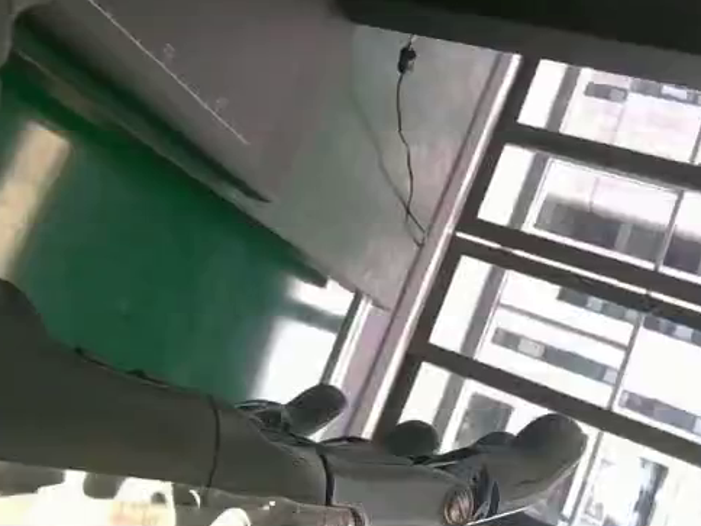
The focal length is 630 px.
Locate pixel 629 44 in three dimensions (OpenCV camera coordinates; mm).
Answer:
(166, -130, 357)

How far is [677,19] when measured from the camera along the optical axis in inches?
13.57

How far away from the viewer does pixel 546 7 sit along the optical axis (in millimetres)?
383

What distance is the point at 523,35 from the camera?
39.5 cm

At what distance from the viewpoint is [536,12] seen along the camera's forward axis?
15.18 inches

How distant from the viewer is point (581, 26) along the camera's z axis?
0.372 m

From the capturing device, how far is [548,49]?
1.304 feet

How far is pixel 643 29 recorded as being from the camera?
1.159 ft

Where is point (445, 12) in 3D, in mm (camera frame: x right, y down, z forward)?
(64, -166, 413)

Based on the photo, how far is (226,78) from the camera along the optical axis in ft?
1.184

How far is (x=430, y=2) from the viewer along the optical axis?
1.363 ft
